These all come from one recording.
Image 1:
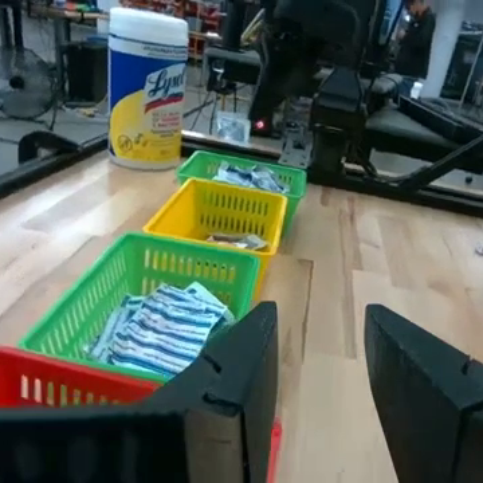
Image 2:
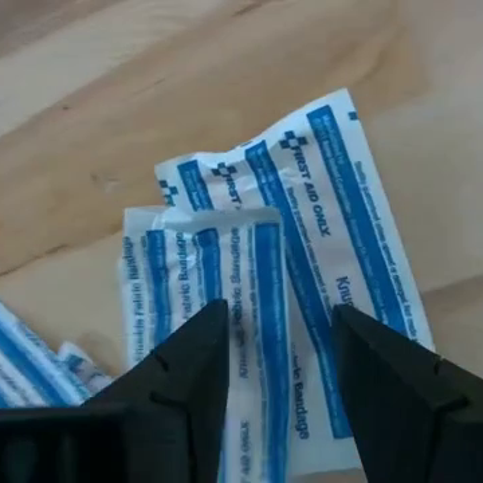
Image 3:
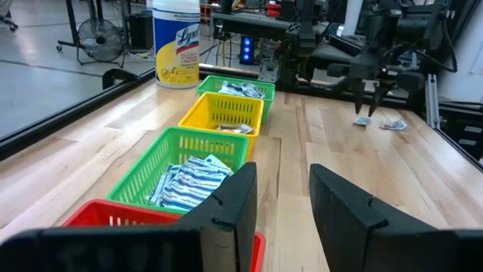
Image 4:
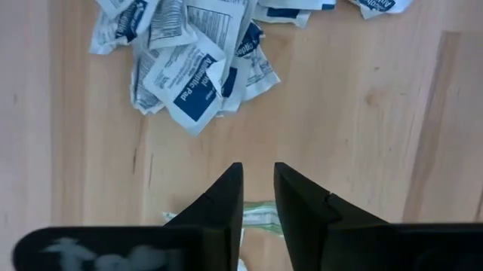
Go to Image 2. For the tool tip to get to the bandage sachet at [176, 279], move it 29 millimetres left, 5 millimetres up and 13 millimetres forward.
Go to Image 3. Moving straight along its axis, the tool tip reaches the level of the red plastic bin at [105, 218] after 93 millimetres.
